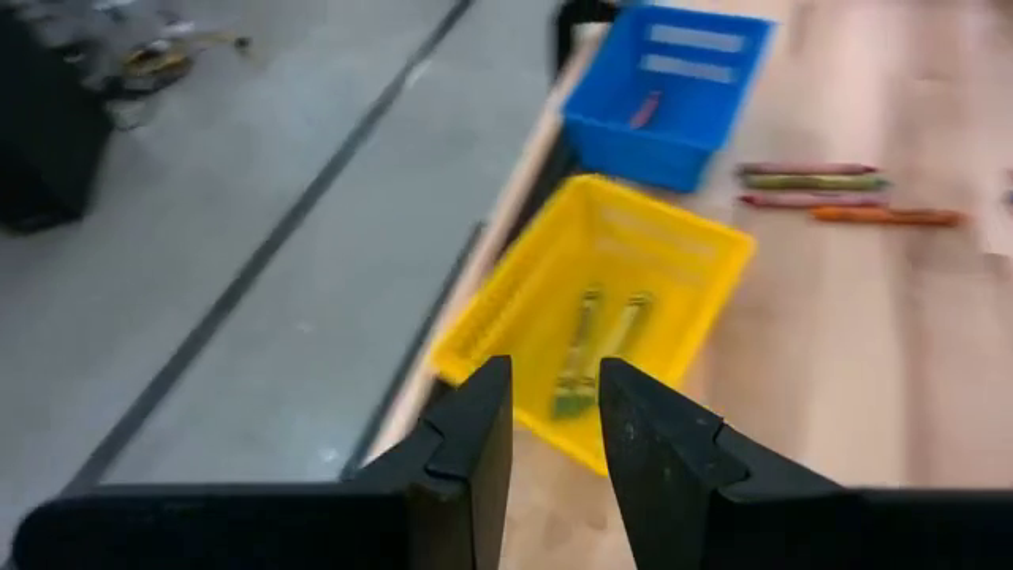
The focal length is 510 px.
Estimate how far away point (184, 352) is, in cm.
138.4
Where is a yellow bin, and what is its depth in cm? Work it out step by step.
Location: (507, 277)
Edges: (506, 254), (691, 365)
Apparent span = √((691 - 506)² + (365 - 254)²) = 216 px
Real span ≈ 11.5 cm
Distance from the camera = focal length × real span / apparent span = 510 × 11.5 / 216 = 27.2 cm
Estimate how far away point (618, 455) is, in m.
0.09
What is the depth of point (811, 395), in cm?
28.2
